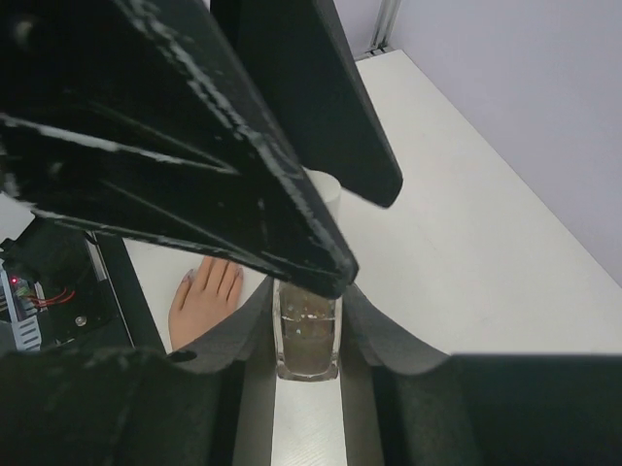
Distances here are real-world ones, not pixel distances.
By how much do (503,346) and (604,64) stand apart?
431 mm

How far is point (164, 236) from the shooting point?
9.0 centimetres

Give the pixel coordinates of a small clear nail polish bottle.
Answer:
(307,335)

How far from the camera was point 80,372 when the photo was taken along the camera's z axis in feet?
0.108

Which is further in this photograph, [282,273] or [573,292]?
[573,292]

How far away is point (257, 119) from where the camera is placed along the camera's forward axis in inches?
2.92

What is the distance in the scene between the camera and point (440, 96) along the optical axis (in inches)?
32.08

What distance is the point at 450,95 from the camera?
803mm

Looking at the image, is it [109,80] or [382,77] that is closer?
[109,80]

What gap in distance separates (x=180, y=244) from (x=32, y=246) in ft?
1.404

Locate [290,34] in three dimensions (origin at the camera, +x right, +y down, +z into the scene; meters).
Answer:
(-0.006, -0.059, 0.109)

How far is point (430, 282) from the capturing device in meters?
0.605

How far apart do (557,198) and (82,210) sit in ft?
2.539

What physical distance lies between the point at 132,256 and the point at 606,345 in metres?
0.746

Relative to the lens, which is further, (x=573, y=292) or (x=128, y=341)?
(x=573, y=292)

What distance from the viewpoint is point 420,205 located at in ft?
2.210

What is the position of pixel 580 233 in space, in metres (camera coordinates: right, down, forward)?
(0.476, -0.008, 0.665)

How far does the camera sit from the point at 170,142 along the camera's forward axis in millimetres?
81
